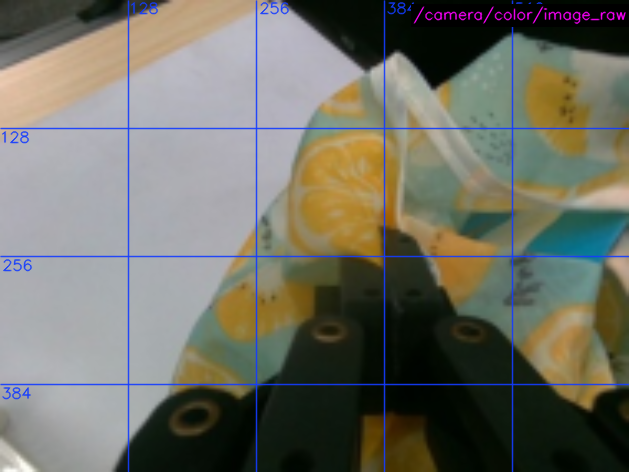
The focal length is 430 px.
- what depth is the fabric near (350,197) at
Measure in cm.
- Roughly 10.1 cm.
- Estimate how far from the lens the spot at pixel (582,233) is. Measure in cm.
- Roughly 11.3 cm.
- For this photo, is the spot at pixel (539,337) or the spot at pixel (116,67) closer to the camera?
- The spot at pixel (539,337).
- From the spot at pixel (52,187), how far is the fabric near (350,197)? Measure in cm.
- Roughly 29.4 cm.
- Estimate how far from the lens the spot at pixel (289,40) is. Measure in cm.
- Roughly 45.0 cm.
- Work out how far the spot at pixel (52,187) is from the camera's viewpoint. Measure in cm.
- Roughly 31.6 cm.
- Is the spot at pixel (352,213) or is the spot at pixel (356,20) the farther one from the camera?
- The spot at pixel (356,20).
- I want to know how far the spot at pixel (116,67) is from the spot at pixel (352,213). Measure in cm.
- Roughly 37.1 cm.
